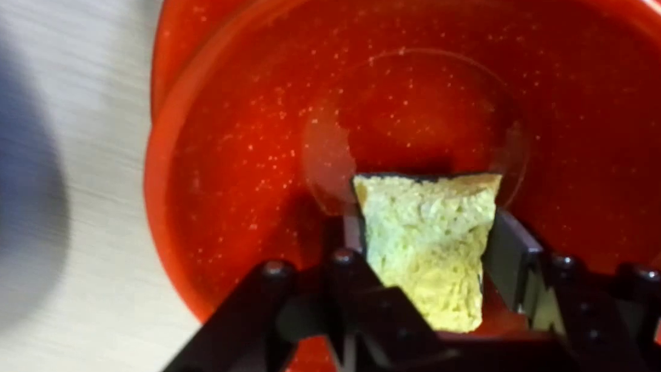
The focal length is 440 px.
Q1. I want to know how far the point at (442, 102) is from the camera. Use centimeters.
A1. I'd estimate 16.7 cm.

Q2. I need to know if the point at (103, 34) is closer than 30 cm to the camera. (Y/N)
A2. Y

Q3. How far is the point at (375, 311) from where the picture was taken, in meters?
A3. Roughly 0.097 m.

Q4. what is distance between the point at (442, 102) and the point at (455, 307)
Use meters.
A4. Roughly 0.075 m.

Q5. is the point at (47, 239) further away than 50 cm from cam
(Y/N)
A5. N

